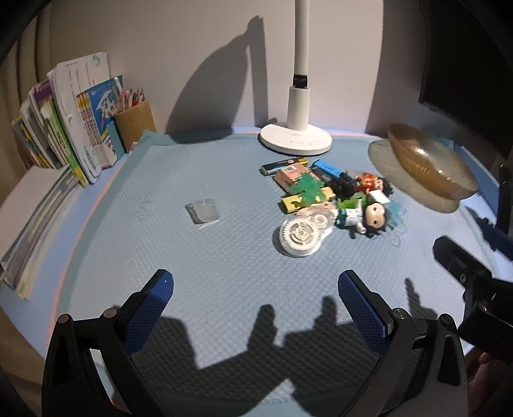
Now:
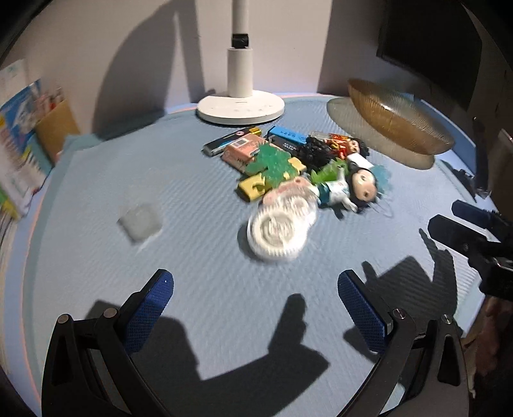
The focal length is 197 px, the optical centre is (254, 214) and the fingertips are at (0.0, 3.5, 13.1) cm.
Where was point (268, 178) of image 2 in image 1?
[303, 198]
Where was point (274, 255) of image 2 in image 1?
[295, 250]
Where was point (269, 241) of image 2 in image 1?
[293, 240]
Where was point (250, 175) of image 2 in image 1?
[292, 195]
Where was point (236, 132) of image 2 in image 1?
[288, 160]
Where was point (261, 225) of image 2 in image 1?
[290, 228]
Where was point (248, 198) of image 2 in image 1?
[287, 210]
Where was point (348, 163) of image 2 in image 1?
[367, 196]
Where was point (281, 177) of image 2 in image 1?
[313, 199]
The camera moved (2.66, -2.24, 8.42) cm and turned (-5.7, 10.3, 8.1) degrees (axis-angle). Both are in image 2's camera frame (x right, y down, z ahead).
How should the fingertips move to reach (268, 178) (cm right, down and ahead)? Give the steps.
Match in image 1: (303, 198)
Lens distortion: too large to triangulate
Estimated depth ≈ 18.8 cm
Right of the camera = (x - centre x) * depth / focal length = (268 - 254) * 18.8 / 197 = 1.3 cm
Down from the camera = (y - centre y) * depth / focal length = (178 - 214) * 18.8 / 197 = -3.4 cm
From the fingertips = (right, down, depth) - fingertips = (1.3, -3.4, 18.8) - (0.0, 3.5, 13.1) = (1.3, -6.9, 5.7) cm
Is that point where the fingertips would close? no
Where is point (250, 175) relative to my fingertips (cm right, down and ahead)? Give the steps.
Match in image 1: (292, 195)
Lens distortion: too large to triangulate
Estimated depth ≈ 20.4 cm
Right of the camera = (x - centre x) * depth / focal length = (250 - 254) * 20.4 / 197 = -0.4 cm
Down from the camera = (y - centre y) * depth / focal length = (175 - 214) * 20.4 / 197 = -4.0 cm
From the fingertips = (right, down, depth) - fingertips = (-0.4, -4.0, 20.4) - (0.0, 3.5, 13.1) = (-0.4, -7.5, 7.3) cm
Is that point where the fingertips would close? no
